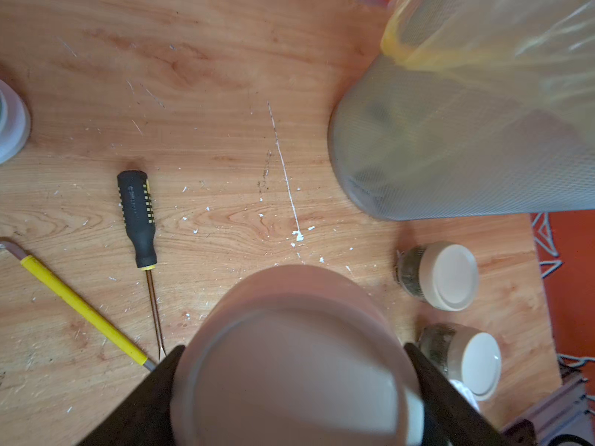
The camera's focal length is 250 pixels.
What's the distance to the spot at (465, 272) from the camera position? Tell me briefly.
Maybe 334 millimetres.

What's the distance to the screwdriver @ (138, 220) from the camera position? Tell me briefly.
Maybe 242 millimetres.

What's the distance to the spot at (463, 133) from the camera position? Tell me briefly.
Maybe 195 millimetres.

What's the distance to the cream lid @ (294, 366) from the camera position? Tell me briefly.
Maybe 78 millimetres.

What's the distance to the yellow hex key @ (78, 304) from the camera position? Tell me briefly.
Maybe 233 millimetres.

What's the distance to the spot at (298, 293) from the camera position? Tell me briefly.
Maybe 75 millimetres.

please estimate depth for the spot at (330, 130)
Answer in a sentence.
I'd say 357 millimetres.

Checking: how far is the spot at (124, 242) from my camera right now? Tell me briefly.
About 256 millimetres.

